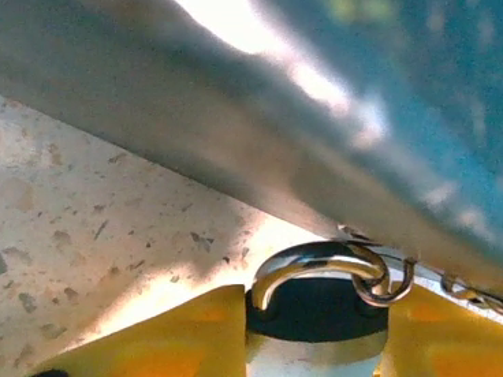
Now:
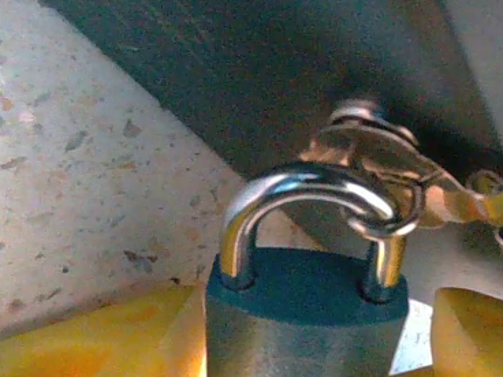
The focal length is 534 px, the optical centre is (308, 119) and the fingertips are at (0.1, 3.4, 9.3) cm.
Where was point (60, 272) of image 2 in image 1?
[144, 247]
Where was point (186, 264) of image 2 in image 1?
[235, 246]
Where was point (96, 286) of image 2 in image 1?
[169, 259]
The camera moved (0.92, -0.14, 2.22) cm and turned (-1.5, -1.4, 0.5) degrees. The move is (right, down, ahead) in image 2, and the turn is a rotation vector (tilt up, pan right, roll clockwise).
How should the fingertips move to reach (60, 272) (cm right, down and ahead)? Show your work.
Match in image 1: (144, 247)
Lens distortion: small
Without the rotation = (144, 247) rotated by (1.5, 1.4, -0.5) degrees = (160, 233)
Shift in x = 160 - 60 = 100 px
Pixels from centre = 160 - 308 = -148 px
Depth = (focal length * move right - pixels from centre * move ahead) / shift = (534 * 0.92 - (-148) * 2.22) / 100 = (491.28 - (-328.56)) / 100 = 819.84 / 100 = 8.2 cm
Right of the camera = (x - centre x) * depth / focal length = (60 - 308) * 8.2 / 534 = -3.8 cm
Down from the camera = (y - centre y) * depth / focal length = (272 - 119) * 8.2 / 534 = 2.3 cm
From the fingertips = (right, down, depth) - fingertips = (-3.8, 2.3, 8.2) - (0.1, 3.4, 9.3) = (-3.9, -1.1, -1.1) cm
Between the fingers? maybe
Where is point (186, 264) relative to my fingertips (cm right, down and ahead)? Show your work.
Match in image 1: (235, 246)
Lens distortion: small
Without the rotation = (235, 246) rotated by (1.5, 1.4, -0.5) degrees = (250, 232)
Shift in x = 250 - 186 = 64 px
Pixels from centre = 250 - 308 = -58 px
Depth = (focal length * move right - pixels from centre * move ahead) / shift = (534 * 0.92 - (-58) * 2.22) / 64 = (491.28 - (-128.76)) / 64 = 620.04 / 64 = 9.7 cm
Right of the camera = (x - centre x) * depth / focal length = (186 - 308) * 9.7 / 534 = -2.2 cm
Down from the camera = (y - centre y) * depth / focal length = (264 - 119) * 9.7 / 534 = 2.6 cm
From the fingertips = (right, down, depth) - fingertips = (-2.2, 2.6, 9.7) - (0.1, 3.4, 9.3) = (-2.3, -0.8, 0.4) cm
Between the fingers? maybe
